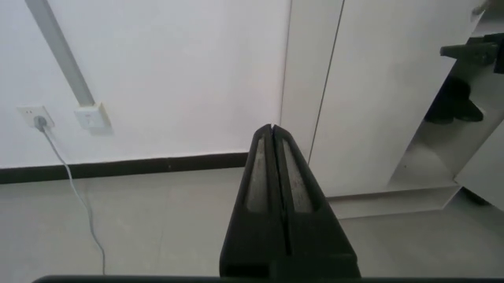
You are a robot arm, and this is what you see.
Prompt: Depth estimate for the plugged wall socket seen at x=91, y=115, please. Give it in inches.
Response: Its depth is about 29.7in.

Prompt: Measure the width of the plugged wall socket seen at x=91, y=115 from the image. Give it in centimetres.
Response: About 8.1cm across.

